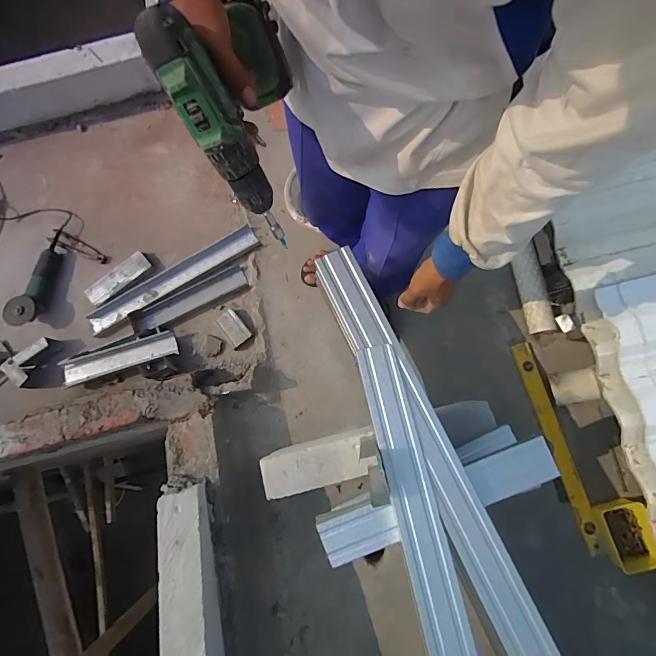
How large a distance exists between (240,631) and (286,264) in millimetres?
976

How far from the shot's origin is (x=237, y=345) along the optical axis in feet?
4.164

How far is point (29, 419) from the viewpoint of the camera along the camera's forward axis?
1.106 metres

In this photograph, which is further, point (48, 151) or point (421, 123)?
point (48, 151)

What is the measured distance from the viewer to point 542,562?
3.641 ft

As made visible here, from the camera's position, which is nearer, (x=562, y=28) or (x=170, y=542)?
(x=562, y=28)

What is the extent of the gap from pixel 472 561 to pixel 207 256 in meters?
1.089

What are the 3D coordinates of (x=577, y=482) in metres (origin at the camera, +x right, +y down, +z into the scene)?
(0.682, 0.424, 1.164)

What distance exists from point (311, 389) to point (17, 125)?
139.5 centimetres

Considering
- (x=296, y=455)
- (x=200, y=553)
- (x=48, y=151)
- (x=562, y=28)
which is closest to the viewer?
(x=562, y=28)

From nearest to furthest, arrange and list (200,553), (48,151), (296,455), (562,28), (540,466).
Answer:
1. (562,28)
2. (540,466)
3. (200,553)
4. (296,455)
5. (48,151)

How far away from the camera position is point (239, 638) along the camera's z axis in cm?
98.6

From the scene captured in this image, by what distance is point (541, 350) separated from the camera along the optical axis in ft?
4.141

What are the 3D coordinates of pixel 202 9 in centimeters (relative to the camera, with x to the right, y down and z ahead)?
(-11.5, -29.1, 37.1)

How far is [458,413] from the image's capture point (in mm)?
1031

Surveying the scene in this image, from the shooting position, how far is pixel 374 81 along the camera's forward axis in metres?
0.406

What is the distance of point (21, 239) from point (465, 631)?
5.279 ft

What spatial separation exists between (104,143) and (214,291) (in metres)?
0.700

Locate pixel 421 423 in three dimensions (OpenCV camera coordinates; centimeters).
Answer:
(16.7, 17.0, 75.1)

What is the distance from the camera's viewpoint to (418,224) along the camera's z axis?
641 mm

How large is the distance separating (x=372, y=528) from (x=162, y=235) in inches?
43.67

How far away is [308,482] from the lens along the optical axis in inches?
40.01
